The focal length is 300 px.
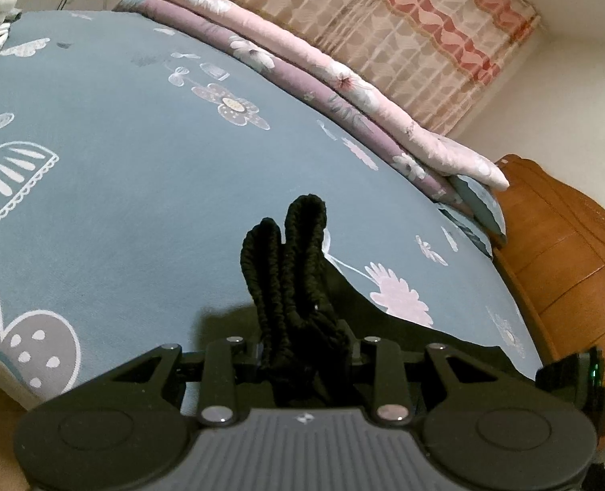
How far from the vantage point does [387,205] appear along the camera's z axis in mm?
688

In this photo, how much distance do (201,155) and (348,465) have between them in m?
0.366

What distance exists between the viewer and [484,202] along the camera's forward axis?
114.4cm

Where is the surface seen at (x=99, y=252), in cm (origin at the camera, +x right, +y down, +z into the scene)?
(-15.0, 0.4, 18.4)

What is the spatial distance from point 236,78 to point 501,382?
0.839 m

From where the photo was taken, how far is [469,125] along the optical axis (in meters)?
2.318

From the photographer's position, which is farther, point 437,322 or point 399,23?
point 399,23

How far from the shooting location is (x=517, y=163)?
4.996ft

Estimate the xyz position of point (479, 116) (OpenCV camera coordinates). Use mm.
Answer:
(1651, -1231, 2251)

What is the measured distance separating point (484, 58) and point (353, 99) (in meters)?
1.992

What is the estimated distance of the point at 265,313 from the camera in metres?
0.124

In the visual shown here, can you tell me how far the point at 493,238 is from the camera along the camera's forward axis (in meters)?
1.299

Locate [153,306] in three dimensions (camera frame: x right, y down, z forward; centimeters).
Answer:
(-10.5, 4.2, 18.7)

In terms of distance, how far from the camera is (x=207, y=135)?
0.393m

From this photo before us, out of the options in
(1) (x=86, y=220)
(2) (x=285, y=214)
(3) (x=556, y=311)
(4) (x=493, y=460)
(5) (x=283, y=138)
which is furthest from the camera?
(3) (x=556, y=311)

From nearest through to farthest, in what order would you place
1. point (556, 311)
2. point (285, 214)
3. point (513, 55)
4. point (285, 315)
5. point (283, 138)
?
point (285, 315) < point (285, 214) < point (283, 138) < point (556, 311) < point (513, 55)

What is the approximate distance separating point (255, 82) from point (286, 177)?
0.526m

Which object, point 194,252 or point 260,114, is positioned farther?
point 260,114

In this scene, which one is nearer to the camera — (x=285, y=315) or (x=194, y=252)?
(x=285, y=315)

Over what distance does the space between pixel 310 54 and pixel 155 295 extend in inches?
42.79

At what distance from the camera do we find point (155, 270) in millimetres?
206

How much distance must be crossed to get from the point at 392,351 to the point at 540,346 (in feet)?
3.879

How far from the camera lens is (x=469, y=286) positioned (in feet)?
2.298
